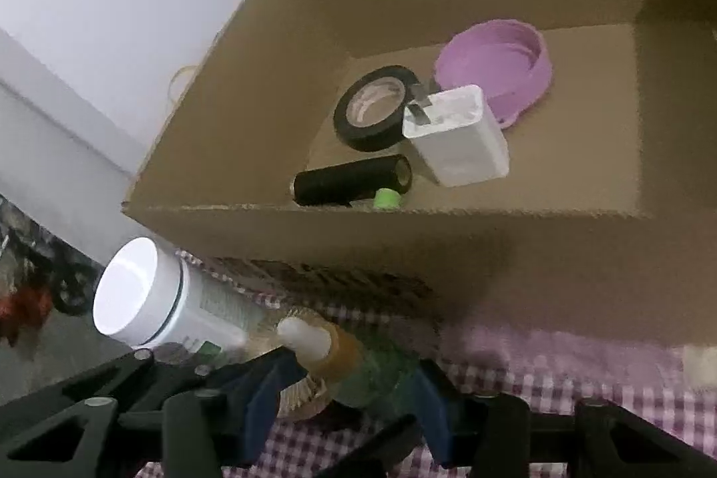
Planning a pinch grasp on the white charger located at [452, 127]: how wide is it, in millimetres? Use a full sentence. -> To fit around the white charger located at [452, 127], the fingers should spread 43 millimetres.
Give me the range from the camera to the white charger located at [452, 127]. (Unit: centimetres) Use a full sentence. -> The white charger located at [452, 127] has a depth from the camera of 23.0 centimetres.
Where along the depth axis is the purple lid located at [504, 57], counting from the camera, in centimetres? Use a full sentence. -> From where the picture was taken, the purple lid located at [504, 57] is about 28.4 centimetres away.
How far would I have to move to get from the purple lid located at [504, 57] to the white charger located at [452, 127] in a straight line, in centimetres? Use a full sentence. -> The straight-line distance between the purple lid located at [504, 57] and the white charger located at [452, 127] is 9.4 centimetres.
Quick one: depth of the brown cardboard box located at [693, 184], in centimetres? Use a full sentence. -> The distance between the lens and the brown cardboard box located at [693, 184] is 19.5 centimetres.
